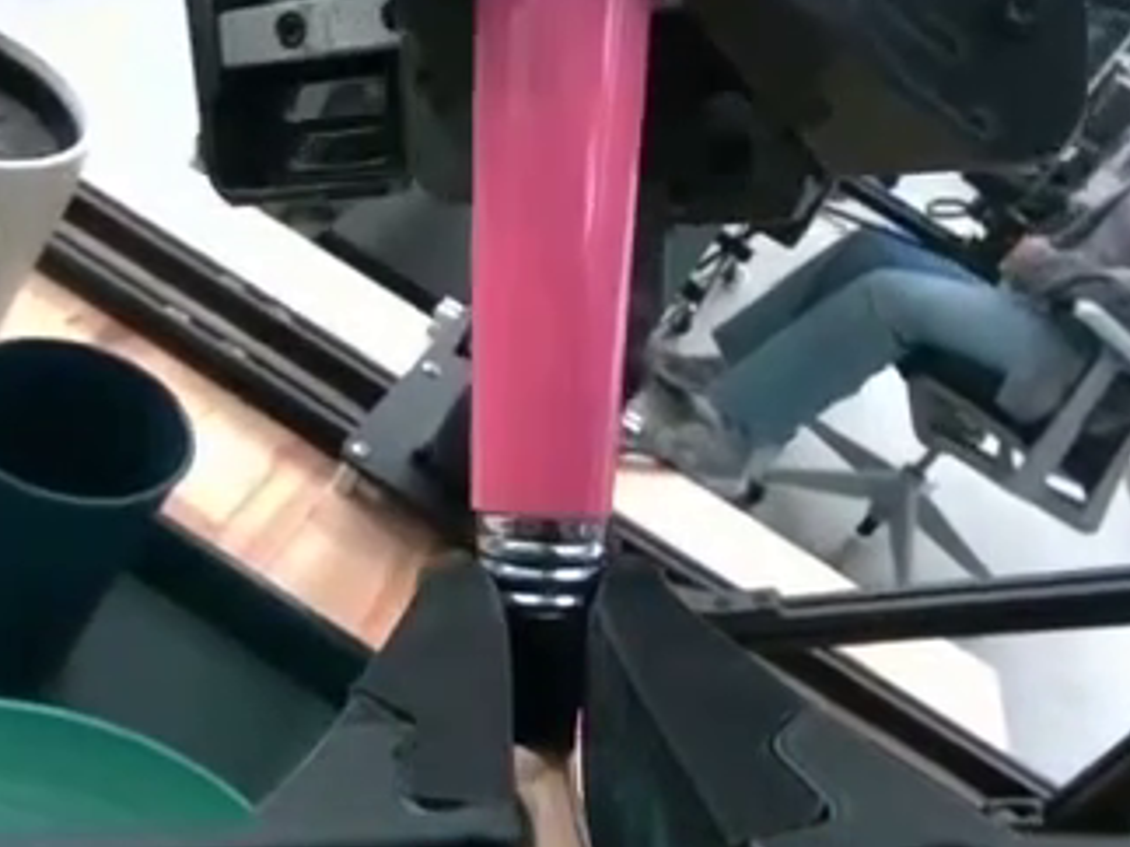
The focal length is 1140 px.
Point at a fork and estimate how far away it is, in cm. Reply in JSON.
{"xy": [554, 134], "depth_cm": 10.0}
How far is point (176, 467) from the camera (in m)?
0.385
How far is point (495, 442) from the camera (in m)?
0.104
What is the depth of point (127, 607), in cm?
45.9
